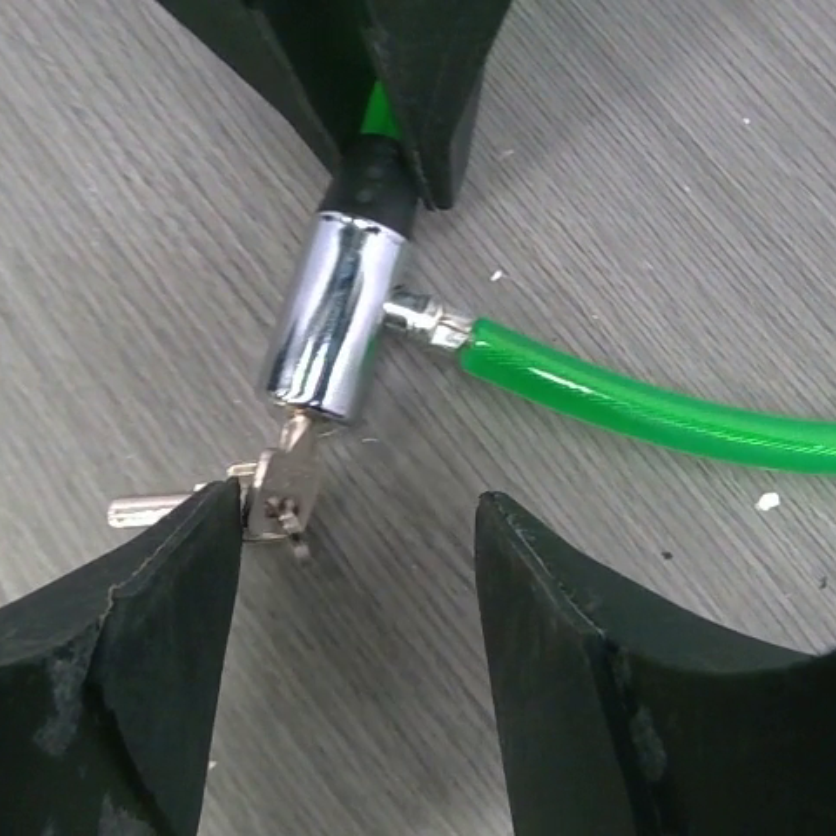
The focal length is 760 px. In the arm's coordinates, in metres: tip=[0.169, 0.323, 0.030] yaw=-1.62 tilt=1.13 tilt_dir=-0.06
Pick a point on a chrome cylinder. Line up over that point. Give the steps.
Chrome cylinder: at (321, 349)
Going straight down, the gripper lands at: (348, 515)
Error right in the picture ≈ -0.005 m
Error up in the picture ≈ 0.030 m
Picture right, in the arm's axes = (cos(yaw), sin(yaw)) = (cos(-1.62), sin(-1.62)) = (-0.049, -0.999)
Picture up, in the arm's axes = (-sin(yaw), cos(yaw)) = (0.999, -0.049)
Move = error right · picture right + error up · picture up = -0.005 · (-0.049, -0.999) + 0.030 · (0.999, -0.049) = (0.030, 0.004) m
New position = tip + move = (0.169, 0.323) + (0.030, 0.004) = (0.199, 0.327) m
Distance to move = √(0.030² + 0.004²) = 0.030 m
Lined up already (within 0.02 m)? 0.030 ≥ 0.02, so no
